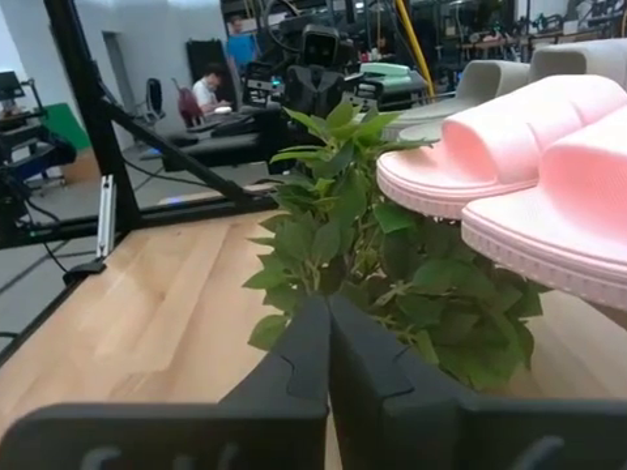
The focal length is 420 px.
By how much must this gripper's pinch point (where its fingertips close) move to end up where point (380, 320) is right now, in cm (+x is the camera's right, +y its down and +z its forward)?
(3.9, 3.6, 16.7)

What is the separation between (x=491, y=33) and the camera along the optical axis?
5151 mm

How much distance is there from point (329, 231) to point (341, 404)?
0.211m

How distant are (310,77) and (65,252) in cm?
57.7

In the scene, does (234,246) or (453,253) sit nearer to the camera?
(453,253)

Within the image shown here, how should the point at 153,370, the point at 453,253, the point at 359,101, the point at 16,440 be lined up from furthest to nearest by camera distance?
the point at 359,101, the point at 153,370, the point at 453,253, the point at 16,440

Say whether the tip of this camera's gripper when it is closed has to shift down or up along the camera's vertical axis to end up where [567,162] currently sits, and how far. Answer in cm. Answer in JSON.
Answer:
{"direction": "up", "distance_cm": 5.1}

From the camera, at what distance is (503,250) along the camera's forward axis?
0.171 meters

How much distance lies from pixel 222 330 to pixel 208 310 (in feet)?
0.170

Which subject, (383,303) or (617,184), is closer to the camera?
(617,184)

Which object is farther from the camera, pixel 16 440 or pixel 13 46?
pixel 13 46

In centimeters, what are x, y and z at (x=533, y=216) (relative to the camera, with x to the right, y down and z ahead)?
(9.2, -0.8, 18.3)

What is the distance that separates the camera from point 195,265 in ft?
1.929

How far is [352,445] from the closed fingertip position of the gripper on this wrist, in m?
0.037

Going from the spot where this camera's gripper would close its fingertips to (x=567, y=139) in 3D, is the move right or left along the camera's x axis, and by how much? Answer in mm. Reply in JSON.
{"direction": "right", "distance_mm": 110}

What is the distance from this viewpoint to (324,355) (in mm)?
72

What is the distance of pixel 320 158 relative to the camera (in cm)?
30.8

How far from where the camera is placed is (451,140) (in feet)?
0.933

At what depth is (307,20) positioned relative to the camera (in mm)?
594

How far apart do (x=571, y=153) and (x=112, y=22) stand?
21.613 ft

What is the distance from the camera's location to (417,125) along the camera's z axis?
0.392 metres

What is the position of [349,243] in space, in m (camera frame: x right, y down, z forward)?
(0.024, 0.006, 0.289)

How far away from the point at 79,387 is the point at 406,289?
1.044 ft

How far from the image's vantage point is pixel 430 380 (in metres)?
0.065

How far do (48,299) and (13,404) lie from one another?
23.3 cm

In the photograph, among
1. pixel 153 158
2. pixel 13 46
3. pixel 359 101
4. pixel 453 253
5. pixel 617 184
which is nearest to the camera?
pixel 617 184

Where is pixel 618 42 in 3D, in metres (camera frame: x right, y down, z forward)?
(0.219, -0.139, 0.317)
